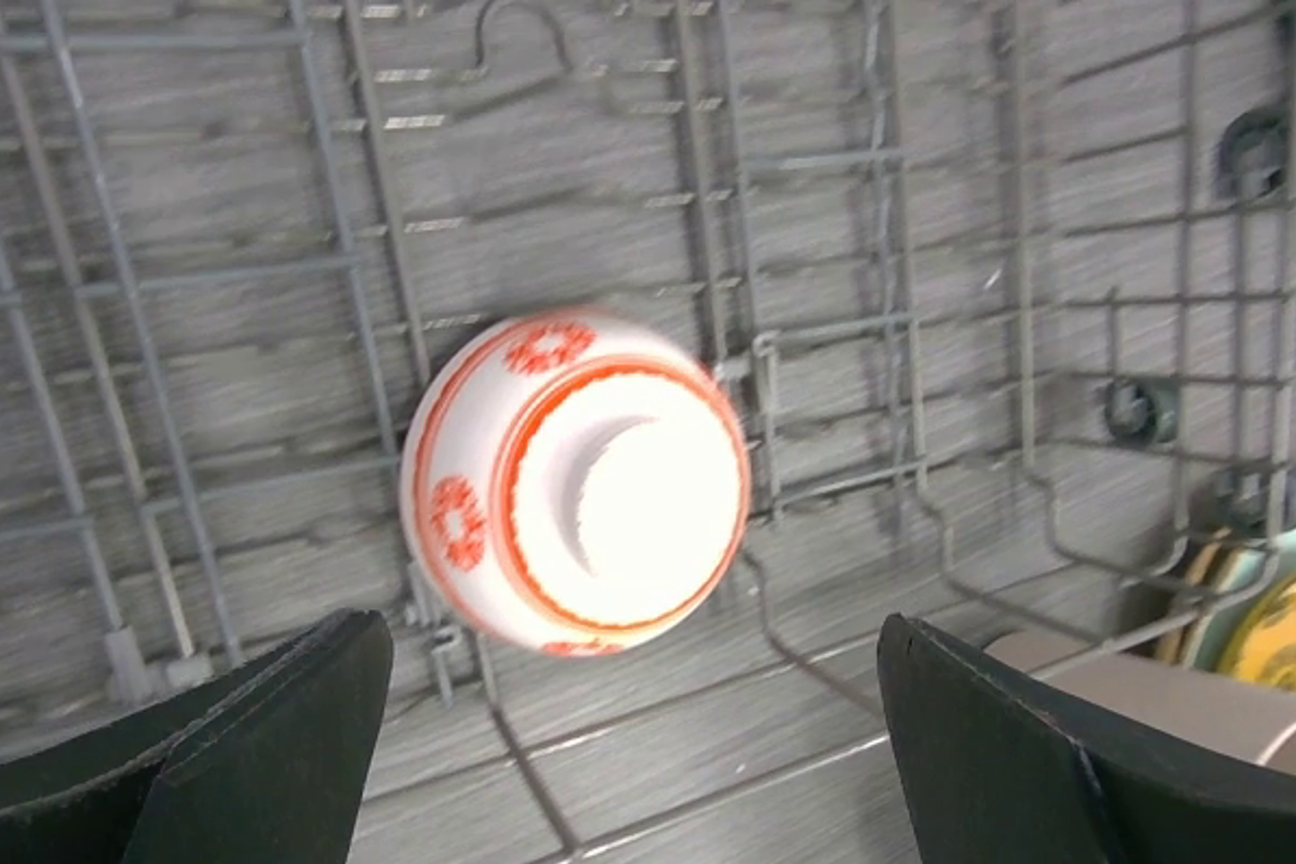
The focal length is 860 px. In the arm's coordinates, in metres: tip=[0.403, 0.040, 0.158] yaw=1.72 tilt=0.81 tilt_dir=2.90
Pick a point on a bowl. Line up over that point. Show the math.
Bowl: pixel (574, 493)
Spot straight below the gripper: (510, 547)
Gap right in the image ~ 0.015 m
Gap up in the image ~ 0.016 m
Image right, in the arm's axes = (cos(yaw), sin(yaw)) = (cos(1.72), sin(1.72)) = (-0.149, 0.989)
Image up, in the arm's axes = (-sin(yaw), cos(yaw)) = (-0.989, -0.149)
Move = gap right * image right + gap up * image up = 0.015 * (-0.149, 0.989) + 0.016 * (-0.989, -0.149) = (-0.018, 0.012) m
Goal = tip + move = (0.403, 0.040) + (-0.018, 0.012) = (0.385, 0.052) m
Length of the move = sqrt((-0.018)**2 + 0.012**2) = 0.022 m
Lined up already (within 0.02 m)? 0.022 >= 0.02, so no
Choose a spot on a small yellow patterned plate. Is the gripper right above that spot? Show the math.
Small yellow patterned plate: pixel (1288, 645)
Spot straight below the gripper: (510, 547)
Gap right in the image ~ 0.407 m
Gap up in the image ~ -0.081 m
Image right, in the arm's axes = (cos(yaw), sin(yaw)) = (cos(1.72), sin(1.72)) = (-0.149, 0.989)
Image up, in the arm's axes = (-sin(yaw), cos(yaw)) = (-0.989, -0.149)
Move = gap right * image right + gap up * image up = 0.407 * (-0.149, 0.989) + (-0.081) * (-0.989, -0.149) = (0.019, 0.415) m
Goal = tip + move = (0.403, 0.040) + (0.019, 0.415) = (0.422, 0.455) m
Length of the move = sqrt(0.019**2 + 0.415**2) = 0.415 m
Lined up (within 0.02 m)? 0.415 >= 0.02, so no
